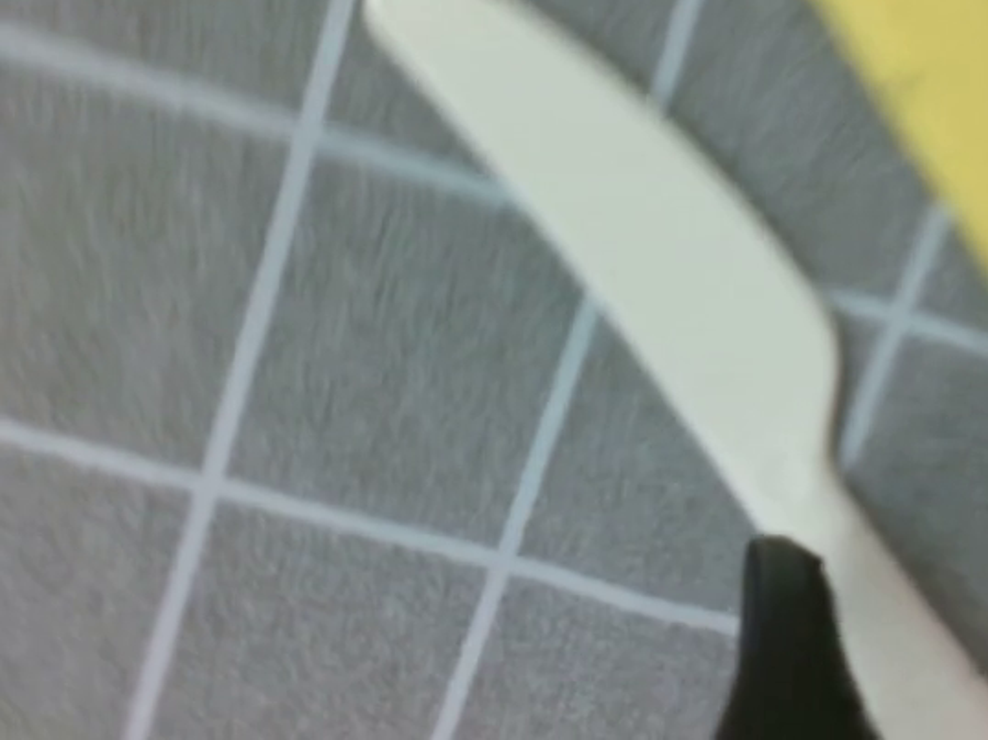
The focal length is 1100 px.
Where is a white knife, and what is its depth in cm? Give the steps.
Pixel: (625, 245)
Endpoints: (655, 382), (804, 274)
Apparent size = √((804 − 655)² + (382 − 274)²) = 184 px
Physical size ≈ 2.3 cm
Distance from the camera = focal length × physical size / apparent size = 1100 × 2.3 / 184 = 13.8 cm
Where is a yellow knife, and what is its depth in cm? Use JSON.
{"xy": [974, 116], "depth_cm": 13.6}
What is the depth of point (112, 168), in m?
0.13
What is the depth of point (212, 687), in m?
0.15
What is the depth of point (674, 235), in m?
0.14
